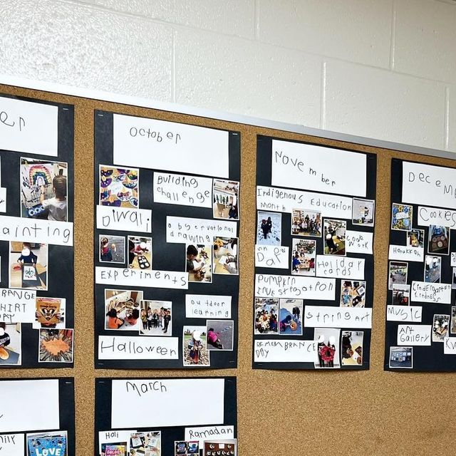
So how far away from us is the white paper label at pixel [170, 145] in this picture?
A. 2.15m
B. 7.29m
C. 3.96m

A

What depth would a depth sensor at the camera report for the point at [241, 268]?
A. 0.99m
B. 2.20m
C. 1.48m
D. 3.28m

B

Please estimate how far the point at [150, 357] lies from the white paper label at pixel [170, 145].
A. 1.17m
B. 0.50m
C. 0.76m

B

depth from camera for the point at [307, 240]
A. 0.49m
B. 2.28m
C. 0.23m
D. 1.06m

B

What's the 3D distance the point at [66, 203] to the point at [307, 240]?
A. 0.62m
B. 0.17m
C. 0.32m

A

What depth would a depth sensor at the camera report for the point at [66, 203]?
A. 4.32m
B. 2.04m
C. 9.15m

B

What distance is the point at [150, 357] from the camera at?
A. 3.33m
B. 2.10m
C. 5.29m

B

